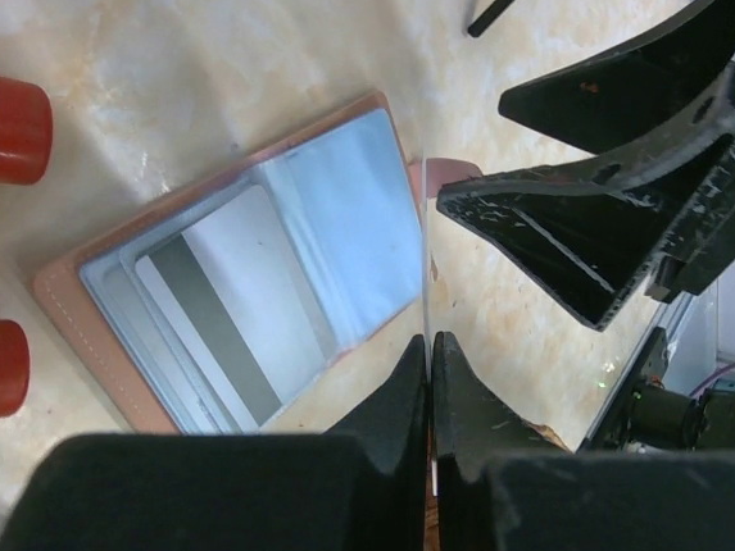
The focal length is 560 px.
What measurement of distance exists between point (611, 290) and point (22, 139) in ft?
0.58

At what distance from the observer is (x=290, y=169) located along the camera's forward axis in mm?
222

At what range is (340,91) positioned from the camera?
241mm

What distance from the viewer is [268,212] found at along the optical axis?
215 millimetres

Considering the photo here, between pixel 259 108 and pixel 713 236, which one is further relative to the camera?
pixel 259 108

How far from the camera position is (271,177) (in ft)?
0.71

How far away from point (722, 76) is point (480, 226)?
0.10 m

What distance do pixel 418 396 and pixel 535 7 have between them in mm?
309

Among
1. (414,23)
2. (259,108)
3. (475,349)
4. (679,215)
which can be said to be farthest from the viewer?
(475,349)

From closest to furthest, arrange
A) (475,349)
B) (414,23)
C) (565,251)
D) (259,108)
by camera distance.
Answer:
(565,251)
(259,108)
(414,23)
(475,349)

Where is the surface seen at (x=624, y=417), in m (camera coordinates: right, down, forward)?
(0.264, 0.146, 0.542)

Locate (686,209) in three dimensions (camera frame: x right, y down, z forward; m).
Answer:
(0.088, -0.018, 0.143)

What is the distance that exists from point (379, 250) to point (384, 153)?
4.4 cm

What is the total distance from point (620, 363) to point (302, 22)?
46.7 centimetres

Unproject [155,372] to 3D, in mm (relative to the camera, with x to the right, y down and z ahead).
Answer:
(-72, 33, 200)

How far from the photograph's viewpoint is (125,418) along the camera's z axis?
0.675 feet

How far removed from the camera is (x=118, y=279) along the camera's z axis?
184 mm

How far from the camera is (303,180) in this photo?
22.6 cm

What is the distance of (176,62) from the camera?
0.19 metres

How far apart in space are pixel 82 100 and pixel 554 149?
0.966ft

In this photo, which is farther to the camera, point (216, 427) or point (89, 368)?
point (216, 427)

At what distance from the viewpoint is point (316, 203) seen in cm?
23.2

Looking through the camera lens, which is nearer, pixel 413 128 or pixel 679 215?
pixel 679 215
